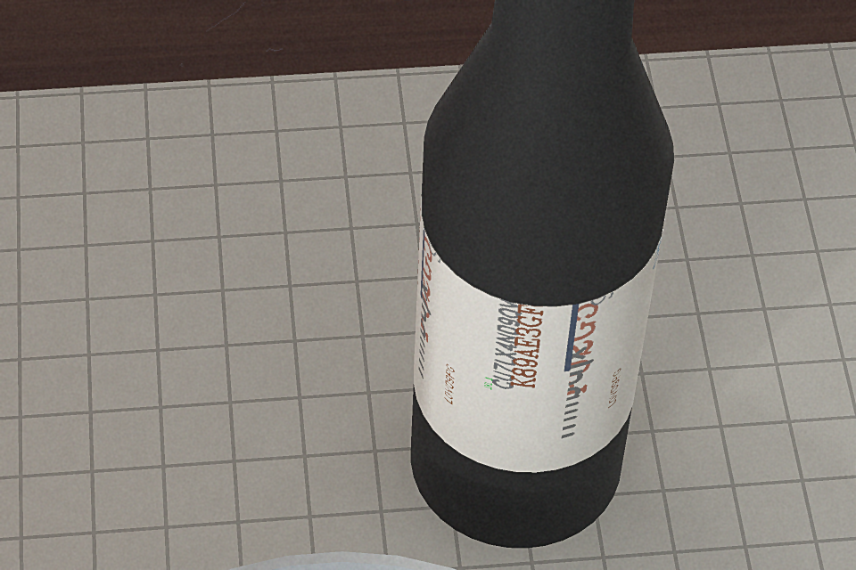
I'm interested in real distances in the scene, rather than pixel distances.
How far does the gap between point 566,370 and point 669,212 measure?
0.15m

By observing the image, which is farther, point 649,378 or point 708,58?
point 708,58

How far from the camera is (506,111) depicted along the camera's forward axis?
1.851ft

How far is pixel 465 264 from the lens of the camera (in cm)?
59.7

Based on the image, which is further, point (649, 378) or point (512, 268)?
point (649, 378)

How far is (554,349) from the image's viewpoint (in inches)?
24.16

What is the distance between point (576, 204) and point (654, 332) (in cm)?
16.9

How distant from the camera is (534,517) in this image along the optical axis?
67.9 cm

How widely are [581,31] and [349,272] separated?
0.715 ft

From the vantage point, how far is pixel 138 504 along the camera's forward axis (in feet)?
2.29

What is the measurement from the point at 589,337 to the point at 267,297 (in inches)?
6.05

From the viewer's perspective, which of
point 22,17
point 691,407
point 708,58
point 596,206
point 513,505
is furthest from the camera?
point 22,17

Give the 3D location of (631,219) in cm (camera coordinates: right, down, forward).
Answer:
(4.7, -1.5, 58.3)

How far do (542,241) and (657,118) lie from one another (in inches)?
1.57

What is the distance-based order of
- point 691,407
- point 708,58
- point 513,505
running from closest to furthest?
point 513,505, point 691,407, point 708,58

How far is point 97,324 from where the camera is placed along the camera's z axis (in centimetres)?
73.2

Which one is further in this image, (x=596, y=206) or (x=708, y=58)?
(x=708, y=58)

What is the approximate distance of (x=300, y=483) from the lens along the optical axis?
2.304 feet

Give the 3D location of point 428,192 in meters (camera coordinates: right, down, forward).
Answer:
(0.000, -0.022, 0.597)

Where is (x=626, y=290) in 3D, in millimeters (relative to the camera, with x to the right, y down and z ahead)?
(48, 1, 606)

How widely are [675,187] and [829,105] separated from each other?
2.41 inches

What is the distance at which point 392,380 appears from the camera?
28.49 inches

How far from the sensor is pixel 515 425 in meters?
0.64
